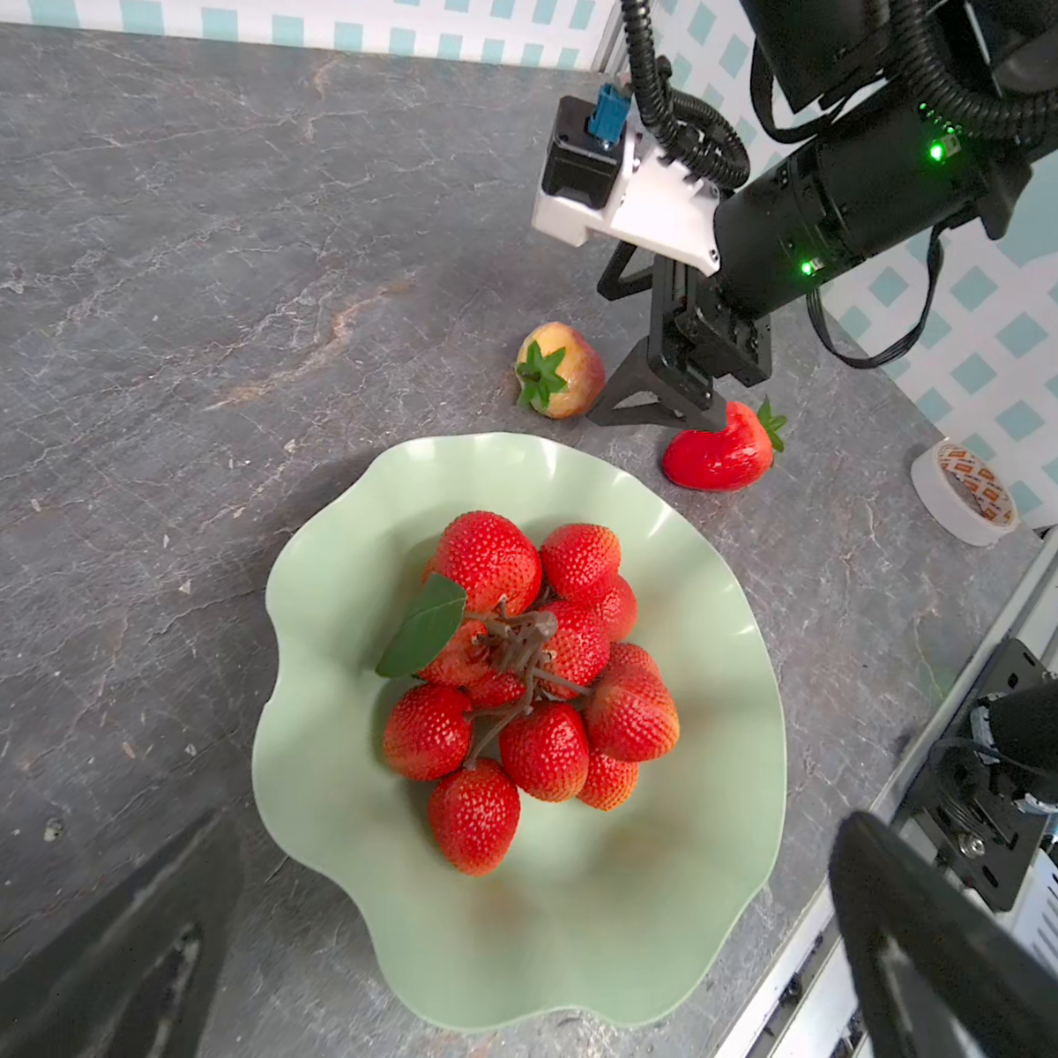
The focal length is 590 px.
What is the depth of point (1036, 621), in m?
0.489
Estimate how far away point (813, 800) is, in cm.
33.0
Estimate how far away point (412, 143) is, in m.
0.519
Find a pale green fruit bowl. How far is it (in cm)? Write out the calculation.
Location: (596, 923)
Edges: (254, 739), (783, 722)
Size in pixels = sqrt((783 - 254)**2 + (739 - 722)**2) = 529 px
True size ~ 22.1 cm
Distance from the camera = focal length * true size / size in pixels = 590 * 22.1 / 529 = 24.6 cm
